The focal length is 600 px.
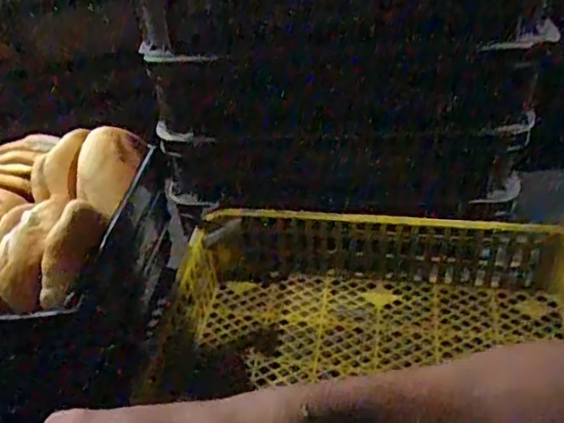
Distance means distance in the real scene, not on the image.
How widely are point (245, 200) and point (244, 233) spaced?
120mm

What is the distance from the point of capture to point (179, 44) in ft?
2.92

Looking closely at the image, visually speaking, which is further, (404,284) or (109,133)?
(404,284)

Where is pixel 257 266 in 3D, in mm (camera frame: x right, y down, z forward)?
(-43, 95, 1045)

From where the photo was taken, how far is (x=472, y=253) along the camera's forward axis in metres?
1.00

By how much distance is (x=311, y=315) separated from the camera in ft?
3.28

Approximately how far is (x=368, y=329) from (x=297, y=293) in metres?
0.14

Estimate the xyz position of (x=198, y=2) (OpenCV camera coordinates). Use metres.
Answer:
(-0.108, -0.270, 0.781)

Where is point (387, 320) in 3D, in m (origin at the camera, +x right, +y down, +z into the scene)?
(0.169, 0.176, 0.982)

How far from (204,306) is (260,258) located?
0.421 ft

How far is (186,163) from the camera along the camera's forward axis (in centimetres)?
102.7

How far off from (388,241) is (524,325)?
0.25m

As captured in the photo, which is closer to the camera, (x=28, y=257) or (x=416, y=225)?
(x=28, y=257)

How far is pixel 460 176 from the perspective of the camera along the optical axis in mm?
930

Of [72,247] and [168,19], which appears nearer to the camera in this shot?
[72,247]

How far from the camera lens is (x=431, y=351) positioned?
3.124 ft

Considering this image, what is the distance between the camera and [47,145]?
2.905 ft

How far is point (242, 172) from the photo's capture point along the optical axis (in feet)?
3.40

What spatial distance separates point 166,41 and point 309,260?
428 mm

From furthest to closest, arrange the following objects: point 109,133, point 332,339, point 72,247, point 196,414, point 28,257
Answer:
1. point 332,339
2. point 109,133
3. point 72,247
4. point 28,257
5. point 196,414

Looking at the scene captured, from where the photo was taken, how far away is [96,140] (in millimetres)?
852

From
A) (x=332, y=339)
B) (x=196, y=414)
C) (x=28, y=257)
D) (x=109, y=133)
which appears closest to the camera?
(x=196, y=414)

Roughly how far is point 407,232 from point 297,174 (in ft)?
0.66
